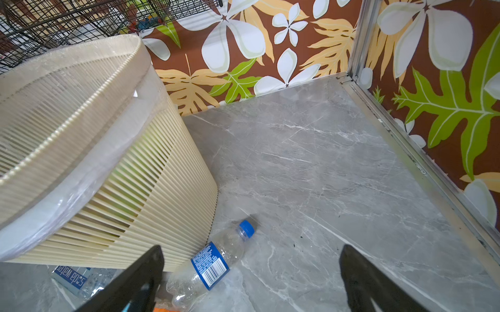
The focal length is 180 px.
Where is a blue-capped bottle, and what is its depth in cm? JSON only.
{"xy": [202, 271], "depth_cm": 27.0}
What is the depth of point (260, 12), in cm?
45.3
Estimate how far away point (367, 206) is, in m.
0.33
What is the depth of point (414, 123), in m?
0.43
